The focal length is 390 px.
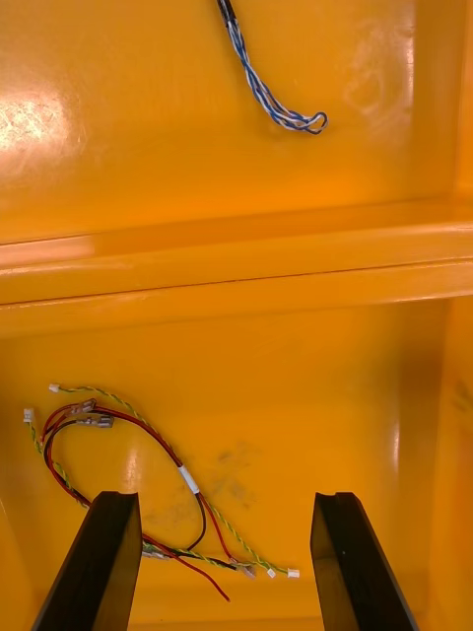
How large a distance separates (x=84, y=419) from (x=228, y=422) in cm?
9.1

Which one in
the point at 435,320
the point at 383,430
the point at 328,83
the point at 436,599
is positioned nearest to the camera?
the point at 328,83

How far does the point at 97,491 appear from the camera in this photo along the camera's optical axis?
0.266 meters

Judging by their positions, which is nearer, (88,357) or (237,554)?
(88,357)

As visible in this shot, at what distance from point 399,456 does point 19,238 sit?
10.50 inches

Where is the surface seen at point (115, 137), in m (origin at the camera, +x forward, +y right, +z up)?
(0.196, -0.057, 0.090)

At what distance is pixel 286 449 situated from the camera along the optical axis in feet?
0.823

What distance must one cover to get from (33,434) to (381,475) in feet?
0.758

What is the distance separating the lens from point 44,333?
161 mm

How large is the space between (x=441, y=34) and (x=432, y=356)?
0.542 feet

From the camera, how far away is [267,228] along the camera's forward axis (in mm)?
178

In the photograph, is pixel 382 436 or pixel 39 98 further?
pixel 382 436

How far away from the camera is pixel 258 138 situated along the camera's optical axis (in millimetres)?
195

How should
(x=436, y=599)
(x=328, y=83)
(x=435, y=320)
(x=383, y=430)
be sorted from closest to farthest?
(x=328, y=83)
(x=435, y=320)
(x=383, y=430)
(x=436, y=599)

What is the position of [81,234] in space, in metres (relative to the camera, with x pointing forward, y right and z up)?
(0.211, -0.080, 0.044)

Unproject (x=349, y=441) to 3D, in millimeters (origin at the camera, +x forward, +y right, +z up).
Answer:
(248, 78, -81)

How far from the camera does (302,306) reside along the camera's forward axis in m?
0.156

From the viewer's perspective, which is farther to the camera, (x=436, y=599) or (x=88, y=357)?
(x=436, y=599)

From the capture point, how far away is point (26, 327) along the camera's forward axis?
0.527 ft

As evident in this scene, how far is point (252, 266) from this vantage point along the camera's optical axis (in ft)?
0.496

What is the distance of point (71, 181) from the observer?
20.3cm

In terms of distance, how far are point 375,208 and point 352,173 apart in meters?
0.022

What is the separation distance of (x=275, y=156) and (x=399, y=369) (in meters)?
0.142
